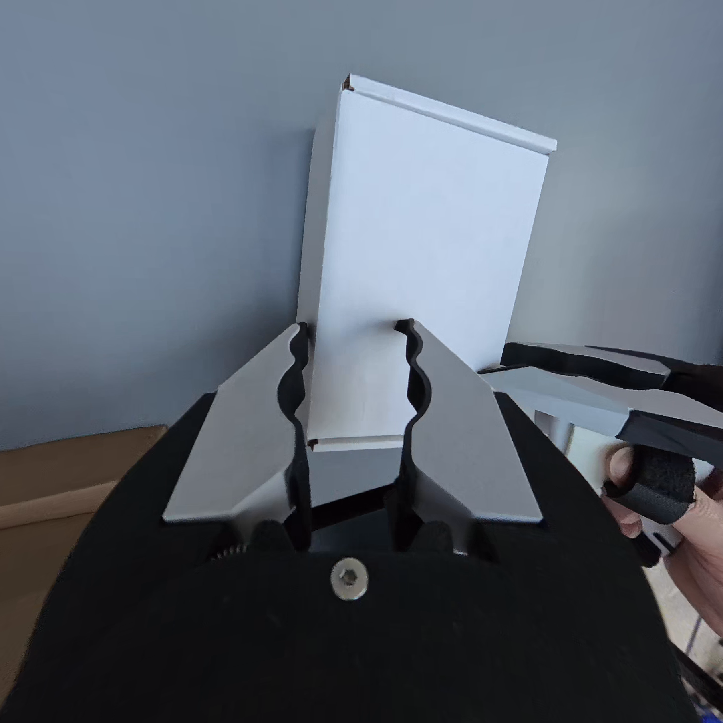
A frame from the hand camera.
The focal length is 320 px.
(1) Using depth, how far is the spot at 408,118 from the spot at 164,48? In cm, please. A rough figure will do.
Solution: About 11 cm, straight-line.
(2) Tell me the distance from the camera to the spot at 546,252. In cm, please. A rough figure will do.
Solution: 23 cm or so.
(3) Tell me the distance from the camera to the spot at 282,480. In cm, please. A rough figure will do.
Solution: Estimated at 7 cm.
